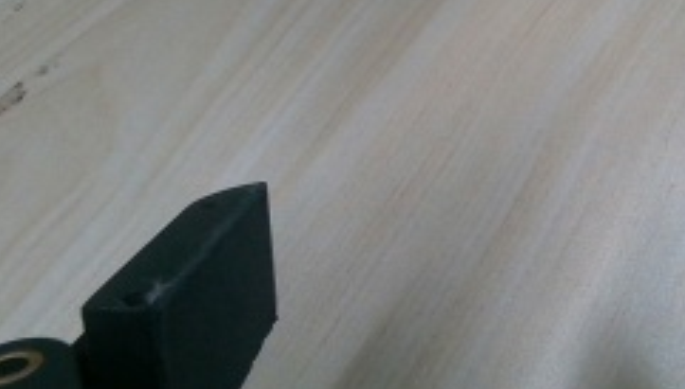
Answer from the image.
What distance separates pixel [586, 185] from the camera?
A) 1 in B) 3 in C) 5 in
C
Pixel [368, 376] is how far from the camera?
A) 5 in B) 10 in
A
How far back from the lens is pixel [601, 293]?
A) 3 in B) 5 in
B
